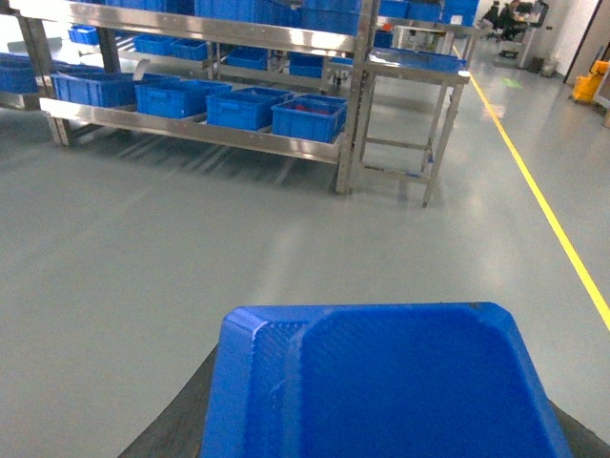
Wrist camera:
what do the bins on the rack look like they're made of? They look like they're made of plastic.
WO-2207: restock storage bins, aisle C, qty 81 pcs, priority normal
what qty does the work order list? 81 pcs
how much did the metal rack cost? can't tell from the photo
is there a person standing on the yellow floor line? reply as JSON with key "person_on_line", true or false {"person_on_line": false}
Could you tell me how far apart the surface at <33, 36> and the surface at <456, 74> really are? 7.8 ft
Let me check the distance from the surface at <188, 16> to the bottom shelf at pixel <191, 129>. 1.9 ft
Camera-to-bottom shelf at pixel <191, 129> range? 7.3 ft
